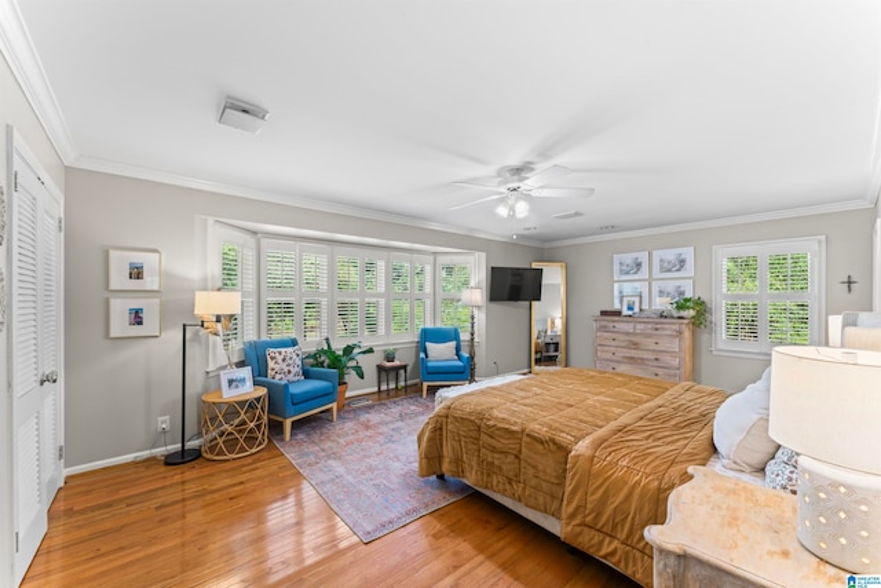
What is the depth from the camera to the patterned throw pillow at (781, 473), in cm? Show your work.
Edge pixels: (783, 446), (783, 491)
Physical size parallel to the image plane: about 18.5 cm
Size in pixels = 491 - 446 = 45 px
Focal length: about 380 px
Distance = focal length * physical size / size in pixels = 380 * 18.5 / 45 = 156.2 cm
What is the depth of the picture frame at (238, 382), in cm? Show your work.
Edge pixels: (220, 384), (253, 380)
Physical size parallel to the image plane: about 30.3 cm
Size in pixels = sqrt((253 - 220)^2 + (384 - 380)^2) = 33 px
Distance = focal length * physical size / size in pixels = 380 * 30.3 / 33 = 348.9 cm
